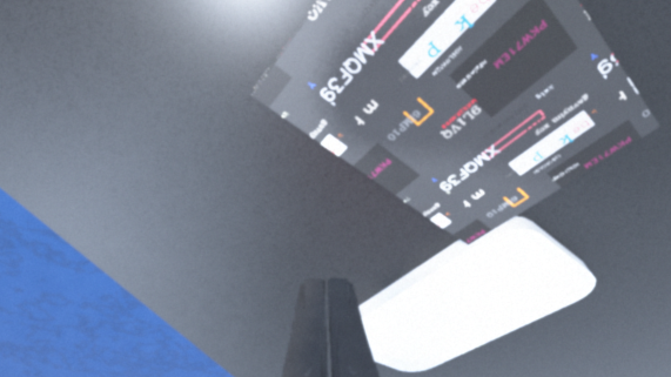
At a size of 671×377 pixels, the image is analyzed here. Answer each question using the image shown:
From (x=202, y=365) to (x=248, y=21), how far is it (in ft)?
7.380

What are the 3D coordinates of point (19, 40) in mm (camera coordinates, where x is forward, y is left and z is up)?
(215, 199, 93)

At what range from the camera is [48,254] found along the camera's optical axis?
52.79 inches

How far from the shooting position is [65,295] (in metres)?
1.517

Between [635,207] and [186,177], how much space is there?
40.6cm

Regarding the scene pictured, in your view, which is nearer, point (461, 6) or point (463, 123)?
point (461, 6)

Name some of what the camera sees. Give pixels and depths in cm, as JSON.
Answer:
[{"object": "tray", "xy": [472, 296], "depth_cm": 41.3}, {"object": "book", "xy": [457, 94], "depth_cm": 24.0}]

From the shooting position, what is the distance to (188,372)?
205.9cm

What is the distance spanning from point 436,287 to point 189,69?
33.0cm

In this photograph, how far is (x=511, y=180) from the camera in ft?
0.952

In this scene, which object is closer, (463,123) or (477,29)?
(477,29)

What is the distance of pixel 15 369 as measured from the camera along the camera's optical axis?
195.4 centimetres

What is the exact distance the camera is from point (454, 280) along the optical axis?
0.390m

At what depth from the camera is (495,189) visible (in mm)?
296

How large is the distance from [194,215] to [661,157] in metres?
0.401

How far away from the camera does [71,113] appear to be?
0.811ft

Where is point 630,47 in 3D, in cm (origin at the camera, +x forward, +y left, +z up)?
(23.9, -19.3, 9.2)
